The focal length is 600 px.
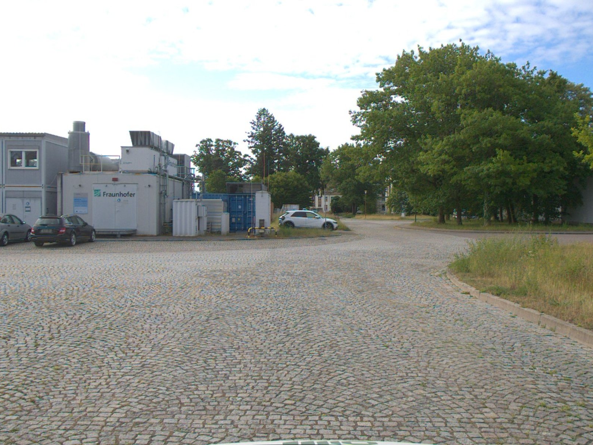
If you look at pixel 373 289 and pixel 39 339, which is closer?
pixel 39 339

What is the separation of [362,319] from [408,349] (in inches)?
81.2

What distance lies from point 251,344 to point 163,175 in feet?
99.4

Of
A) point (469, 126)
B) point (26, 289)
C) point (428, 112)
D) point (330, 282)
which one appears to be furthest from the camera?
point (428, 112)

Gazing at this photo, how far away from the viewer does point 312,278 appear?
14.8 meters

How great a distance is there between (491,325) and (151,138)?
103 feet

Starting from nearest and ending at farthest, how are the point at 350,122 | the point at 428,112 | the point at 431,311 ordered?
1. the point at 431,311
2. the point at 428,112
3. the point at 350,122

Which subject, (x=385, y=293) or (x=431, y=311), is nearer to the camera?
(x=431, y=311)

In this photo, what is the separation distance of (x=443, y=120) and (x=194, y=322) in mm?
52264

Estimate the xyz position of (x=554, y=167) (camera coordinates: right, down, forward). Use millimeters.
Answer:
(19509, -3974, 45224)

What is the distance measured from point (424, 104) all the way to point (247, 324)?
159 feet

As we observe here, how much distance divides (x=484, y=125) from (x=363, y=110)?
792 inches

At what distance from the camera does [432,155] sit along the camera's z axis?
52.5m

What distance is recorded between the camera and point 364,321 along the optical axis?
28.6 feet

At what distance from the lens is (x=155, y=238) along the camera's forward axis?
34091 mm

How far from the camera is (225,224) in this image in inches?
1454

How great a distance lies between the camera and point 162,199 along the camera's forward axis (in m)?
36.1

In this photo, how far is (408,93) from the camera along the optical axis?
5804cm

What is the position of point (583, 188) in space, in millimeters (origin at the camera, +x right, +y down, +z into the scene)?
(24216, -2740, 50438)

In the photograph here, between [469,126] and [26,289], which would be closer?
[26,289]

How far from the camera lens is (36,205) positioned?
35.2 metres

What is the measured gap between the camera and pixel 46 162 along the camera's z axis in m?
35.4

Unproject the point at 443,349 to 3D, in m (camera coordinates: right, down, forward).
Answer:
(1.71, 1.41, 6.96)
